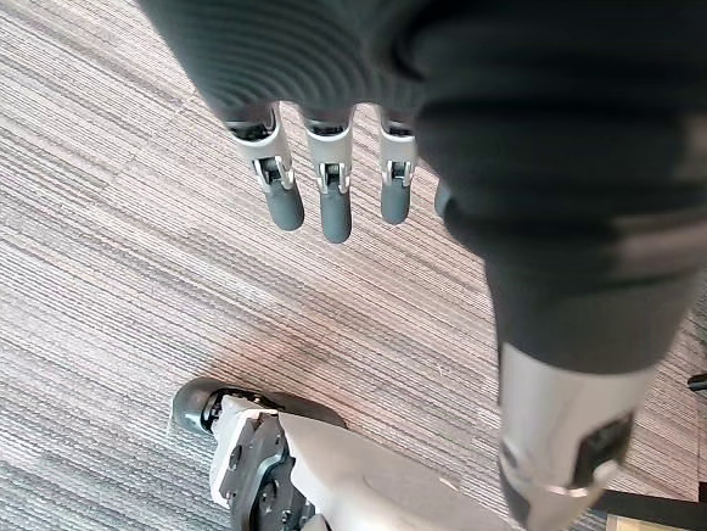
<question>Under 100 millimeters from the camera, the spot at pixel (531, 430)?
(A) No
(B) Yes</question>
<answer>B</answer>
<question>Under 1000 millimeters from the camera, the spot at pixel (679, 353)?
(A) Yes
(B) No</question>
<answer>A</answer>
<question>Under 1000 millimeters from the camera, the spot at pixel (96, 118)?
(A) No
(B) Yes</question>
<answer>B</answer>
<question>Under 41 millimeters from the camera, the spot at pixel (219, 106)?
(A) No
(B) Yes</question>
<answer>A</answer>
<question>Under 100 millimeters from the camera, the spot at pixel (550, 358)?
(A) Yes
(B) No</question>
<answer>A</answer>
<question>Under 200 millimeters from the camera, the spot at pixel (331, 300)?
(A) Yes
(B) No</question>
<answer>B</answer>
